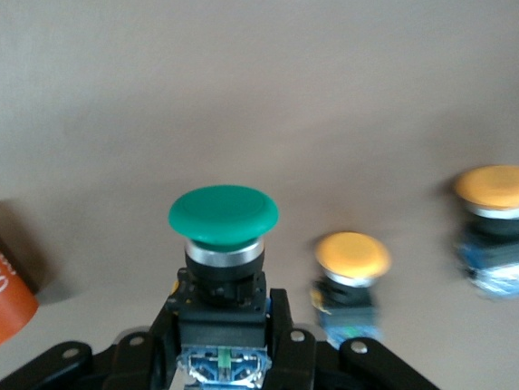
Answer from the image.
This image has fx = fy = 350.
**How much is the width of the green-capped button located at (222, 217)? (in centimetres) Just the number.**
3.7

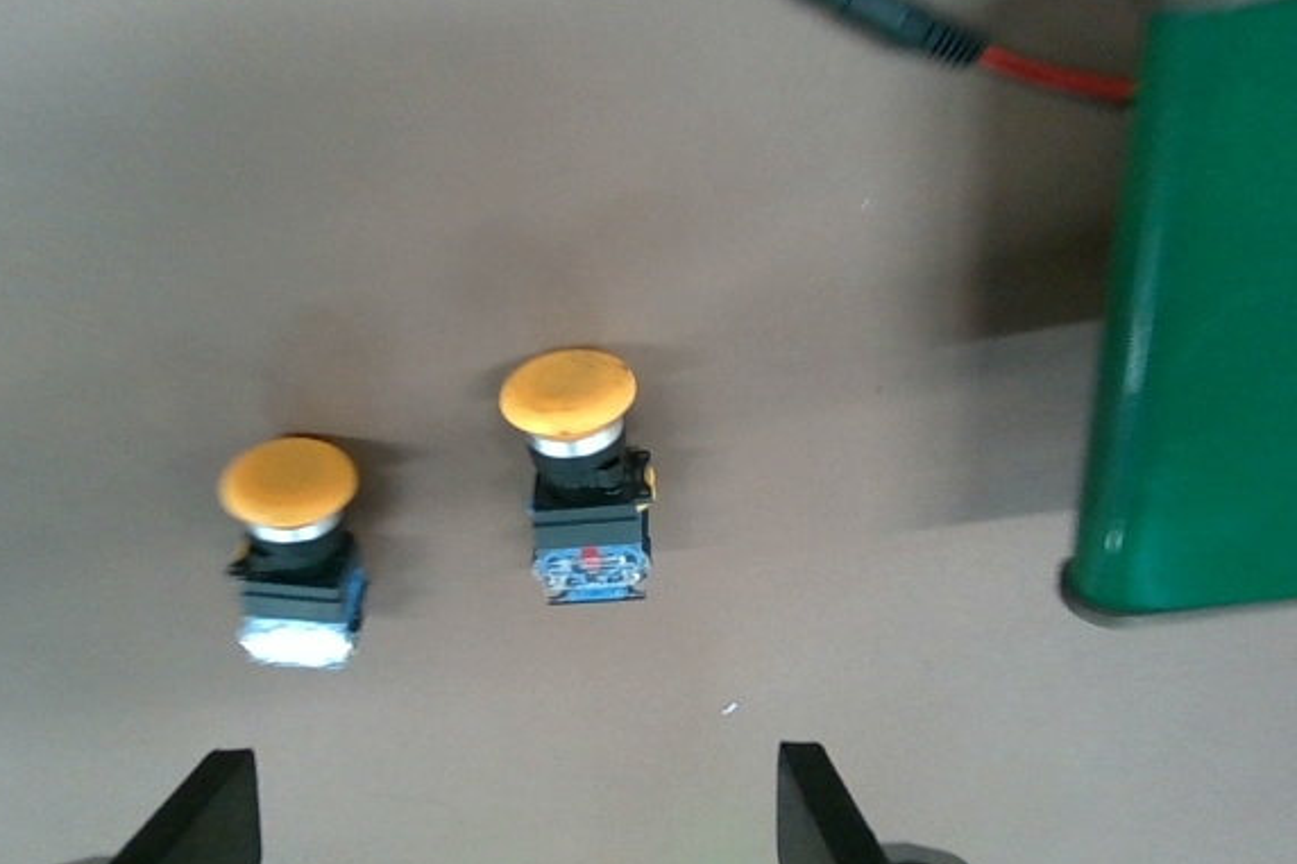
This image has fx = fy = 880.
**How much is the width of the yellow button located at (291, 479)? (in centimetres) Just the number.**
4.0

